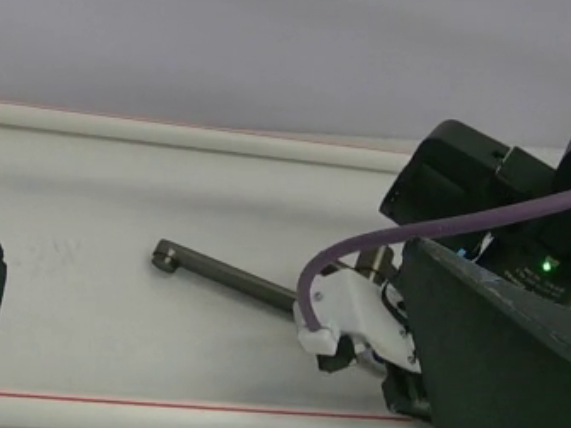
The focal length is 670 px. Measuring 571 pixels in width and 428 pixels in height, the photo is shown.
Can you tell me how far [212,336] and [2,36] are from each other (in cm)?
39.6

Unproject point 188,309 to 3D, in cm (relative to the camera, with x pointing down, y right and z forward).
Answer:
(8.1, -8.4, 57.1)

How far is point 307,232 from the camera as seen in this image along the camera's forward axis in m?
0.697

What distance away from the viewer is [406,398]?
1.406 ft

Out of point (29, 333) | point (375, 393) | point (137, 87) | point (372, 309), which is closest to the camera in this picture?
point (372, 309)

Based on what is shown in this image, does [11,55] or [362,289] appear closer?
[362,289]

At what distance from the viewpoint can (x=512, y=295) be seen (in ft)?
0.373

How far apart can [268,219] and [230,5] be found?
0.793ft

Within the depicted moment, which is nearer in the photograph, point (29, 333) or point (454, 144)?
point (454, 144)

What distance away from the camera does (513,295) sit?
0.114 meters

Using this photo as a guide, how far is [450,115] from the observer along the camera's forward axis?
92.7cm

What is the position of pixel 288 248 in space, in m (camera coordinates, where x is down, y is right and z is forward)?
(0.033, 0.002, 0.669)

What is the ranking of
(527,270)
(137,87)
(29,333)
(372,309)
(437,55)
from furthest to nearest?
1. (437,55)
2. (137,87)
3. (29,333)
4. (372,309)
5. (527,270)

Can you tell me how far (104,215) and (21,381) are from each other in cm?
20.6

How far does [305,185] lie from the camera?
0.766 meters

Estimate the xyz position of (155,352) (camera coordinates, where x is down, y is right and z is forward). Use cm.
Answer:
(10.9, -10.3, 52.7)

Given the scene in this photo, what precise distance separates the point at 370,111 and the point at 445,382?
0.773 meters

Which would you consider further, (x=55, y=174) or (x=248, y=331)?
(x=55, y=174)

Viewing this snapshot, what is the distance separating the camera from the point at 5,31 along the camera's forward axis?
2.213 ft

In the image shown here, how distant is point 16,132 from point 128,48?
0.157m

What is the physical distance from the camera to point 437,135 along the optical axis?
1.303 feet

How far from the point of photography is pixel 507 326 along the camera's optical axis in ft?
0.344

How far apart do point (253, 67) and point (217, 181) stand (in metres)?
0.155
